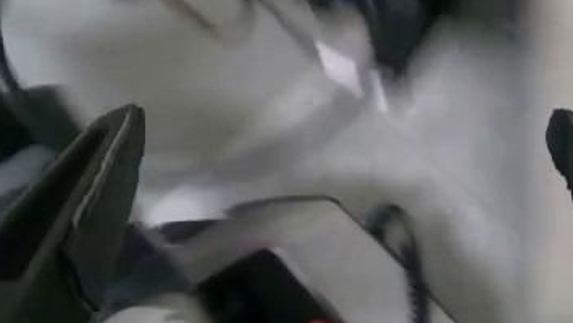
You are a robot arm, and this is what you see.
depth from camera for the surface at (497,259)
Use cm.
75.0 centimeters
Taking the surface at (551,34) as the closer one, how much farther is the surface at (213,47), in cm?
24.0 centimeters
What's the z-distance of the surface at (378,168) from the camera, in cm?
88.5 centimeters
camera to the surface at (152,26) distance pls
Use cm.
82.1 centimeters
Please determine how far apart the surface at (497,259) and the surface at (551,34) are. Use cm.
31.7 centimeters
